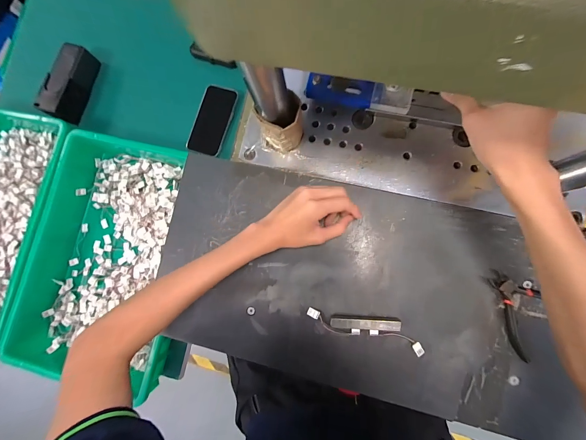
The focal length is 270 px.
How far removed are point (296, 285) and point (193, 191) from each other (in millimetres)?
229

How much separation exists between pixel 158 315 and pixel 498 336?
46.2 cm

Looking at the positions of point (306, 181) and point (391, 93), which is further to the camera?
point (306, 181)

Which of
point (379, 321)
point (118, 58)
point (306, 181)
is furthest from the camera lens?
point (118, 58)

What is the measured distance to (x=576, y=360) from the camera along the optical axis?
0.278m

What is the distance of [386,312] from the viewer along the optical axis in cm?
40.1

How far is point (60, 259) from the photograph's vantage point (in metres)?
0.544

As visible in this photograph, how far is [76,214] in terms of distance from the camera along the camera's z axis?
0.555 meters

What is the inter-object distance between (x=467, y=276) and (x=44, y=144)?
0.858m

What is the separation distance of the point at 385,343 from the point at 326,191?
0.783 ft

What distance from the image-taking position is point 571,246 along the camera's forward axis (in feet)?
0.848

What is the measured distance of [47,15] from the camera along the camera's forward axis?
0.668m

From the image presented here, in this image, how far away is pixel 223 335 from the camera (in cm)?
42.7

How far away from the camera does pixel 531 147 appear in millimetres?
259

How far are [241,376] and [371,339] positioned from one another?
332 millimetres

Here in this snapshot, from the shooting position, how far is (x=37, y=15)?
671 mm

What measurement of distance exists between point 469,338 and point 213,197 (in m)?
0.440

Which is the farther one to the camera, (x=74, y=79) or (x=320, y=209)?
(x=74, y=79)

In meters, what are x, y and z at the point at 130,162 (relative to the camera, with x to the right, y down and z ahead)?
(-0.344, -0.122, 0.574)

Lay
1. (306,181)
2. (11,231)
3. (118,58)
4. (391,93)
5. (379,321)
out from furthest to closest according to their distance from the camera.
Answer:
(118,58) → (11,231) → (306,181) → (379,321) → (391,93)

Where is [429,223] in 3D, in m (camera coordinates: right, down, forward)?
(0.206, 0.005, 0.408)

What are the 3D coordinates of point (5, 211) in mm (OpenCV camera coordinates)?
(-570, -17, 538)

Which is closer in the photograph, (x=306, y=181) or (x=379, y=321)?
(x=379, y=321)
